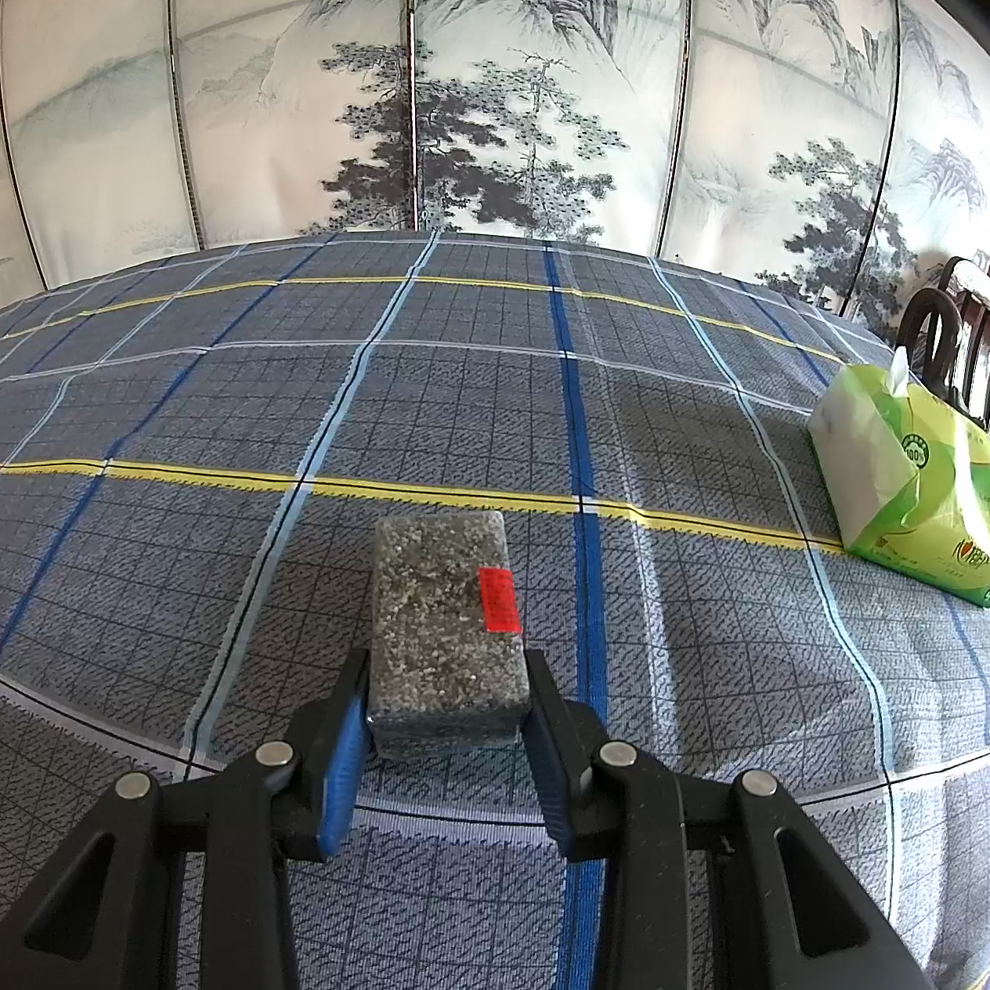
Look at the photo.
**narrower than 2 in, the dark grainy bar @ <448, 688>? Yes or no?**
yes

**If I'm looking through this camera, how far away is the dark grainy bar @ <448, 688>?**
9.8 cm

